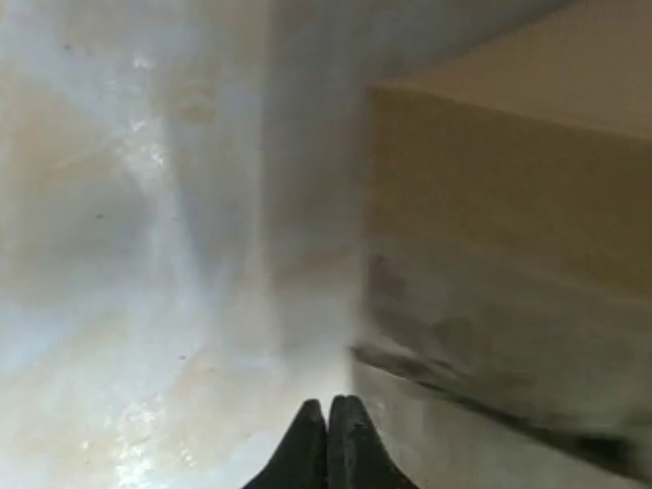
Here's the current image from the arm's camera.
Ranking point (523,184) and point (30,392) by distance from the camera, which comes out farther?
point (30,392)
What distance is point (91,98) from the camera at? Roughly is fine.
15 cm
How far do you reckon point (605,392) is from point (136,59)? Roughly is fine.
10 cm
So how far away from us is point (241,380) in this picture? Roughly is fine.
20 cm
